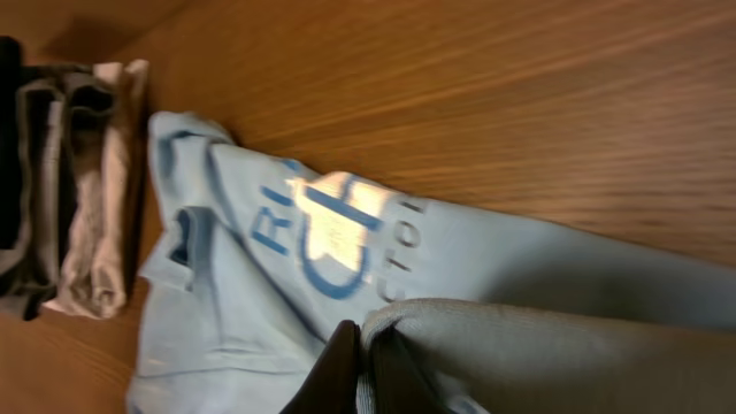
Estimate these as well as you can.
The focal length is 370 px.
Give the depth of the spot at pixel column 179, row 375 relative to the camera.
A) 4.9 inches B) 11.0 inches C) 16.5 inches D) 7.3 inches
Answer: B)
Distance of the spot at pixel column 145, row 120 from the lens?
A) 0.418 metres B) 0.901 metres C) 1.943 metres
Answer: A)
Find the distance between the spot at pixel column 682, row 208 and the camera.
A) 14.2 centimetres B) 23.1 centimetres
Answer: A)
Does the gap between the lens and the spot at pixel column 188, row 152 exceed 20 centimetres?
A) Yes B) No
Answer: A)
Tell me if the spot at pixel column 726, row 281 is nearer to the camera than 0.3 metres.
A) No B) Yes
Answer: B)
